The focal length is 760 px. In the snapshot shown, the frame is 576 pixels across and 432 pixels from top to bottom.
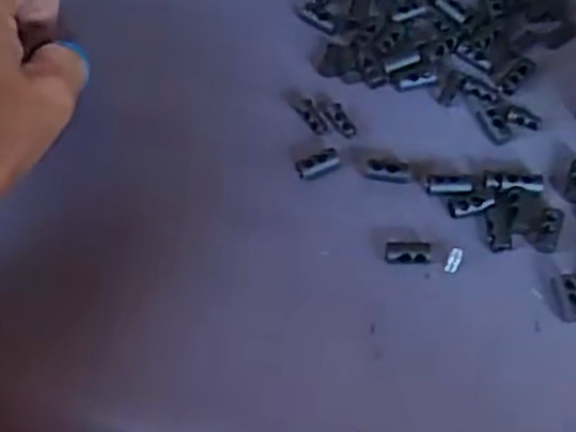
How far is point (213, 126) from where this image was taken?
0.329 m

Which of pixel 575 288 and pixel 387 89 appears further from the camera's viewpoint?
pixel 387 89

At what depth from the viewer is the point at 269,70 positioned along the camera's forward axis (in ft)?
1.139

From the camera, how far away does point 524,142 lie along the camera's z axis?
33.2 cm

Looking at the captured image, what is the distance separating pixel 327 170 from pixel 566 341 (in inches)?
4.72

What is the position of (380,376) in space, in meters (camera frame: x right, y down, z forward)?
(0.036, 0.063, 0.293)

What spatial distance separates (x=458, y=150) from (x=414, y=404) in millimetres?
113

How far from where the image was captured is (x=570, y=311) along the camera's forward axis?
0.971ft

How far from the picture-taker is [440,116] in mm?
339

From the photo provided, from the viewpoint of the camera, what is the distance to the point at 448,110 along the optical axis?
33.9 cm

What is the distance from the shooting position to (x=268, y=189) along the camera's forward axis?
321 millimetres

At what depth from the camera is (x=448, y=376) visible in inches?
11.48

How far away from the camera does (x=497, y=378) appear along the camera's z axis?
0.956 feet

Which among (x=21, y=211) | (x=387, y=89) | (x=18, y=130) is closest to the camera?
(x=18, y=130)

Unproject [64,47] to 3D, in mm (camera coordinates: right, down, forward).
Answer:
(-92, -70, 315)

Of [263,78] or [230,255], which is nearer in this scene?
[230,255]

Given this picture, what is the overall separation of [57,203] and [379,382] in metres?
0.145

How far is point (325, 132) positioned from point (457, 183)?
0.204 feet

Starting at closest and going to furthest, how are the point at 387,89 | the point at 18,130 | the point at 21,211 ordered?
the point at 18,130 < the point at 21,211 < the point at 387,89

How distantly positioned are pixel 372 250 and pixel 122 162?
4.30 inches

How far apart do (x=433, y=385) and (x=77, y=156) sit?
0.168 m

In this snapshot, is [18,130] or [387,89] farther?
[387,89]

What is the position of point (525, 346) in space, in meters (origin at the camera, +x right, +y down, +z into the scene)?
(0.094, 0.052, 0.296)
